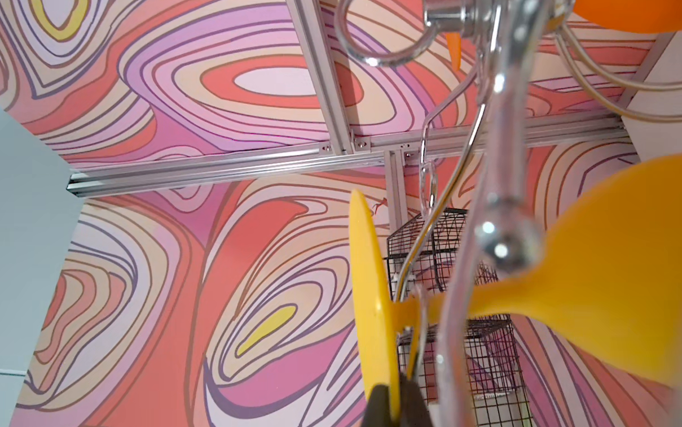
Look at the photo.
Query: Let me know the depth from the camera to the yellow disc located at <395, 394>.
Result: 8.7 centimetres
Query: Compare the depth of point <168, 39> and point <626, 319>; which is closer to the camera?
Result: point <626, 319>
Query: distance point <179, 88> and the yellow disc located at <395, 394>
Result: 58.7 centimetres
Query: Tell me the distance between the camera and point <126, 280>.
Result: 66.8 centimetres
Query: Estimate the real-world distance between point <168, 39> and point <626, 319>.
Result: 56.0 centimetres
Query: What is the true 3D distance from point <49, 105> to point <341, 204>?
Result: 45.1 centimetres
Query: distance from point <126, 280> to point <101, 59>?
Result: 32.1 centimetres
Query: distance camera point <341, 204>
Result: 65.0 centimetres
